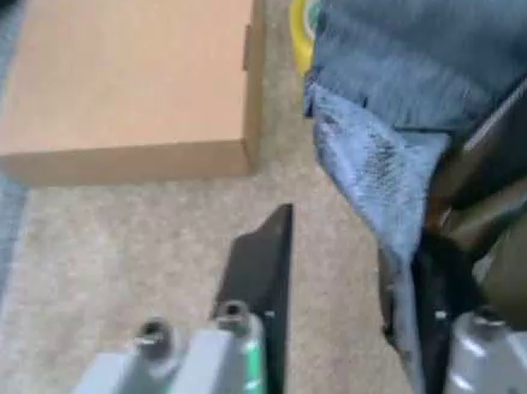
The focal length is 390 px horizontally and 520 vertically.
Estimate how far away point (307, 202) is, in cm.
41.7
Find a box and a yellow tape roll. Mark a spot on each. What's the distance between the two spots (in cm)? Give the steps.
Box: pixel (135, 81), depth ~ 42.6 cm
Yellow tape roll: pixel (303, 9), depth ~ 45.4 cm
Difference in the image plane ~ 19.8 cm
Depth difference = 45.4 - 42.6 = 2.8 cm
Distance = sqrt(difference in the image plane**2 + depth difference**2) = sqrt(19.8**2 + 2.8**2) = 20.0 cm
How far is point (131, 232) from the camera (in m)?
0.430
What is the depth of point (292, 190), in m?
0.424
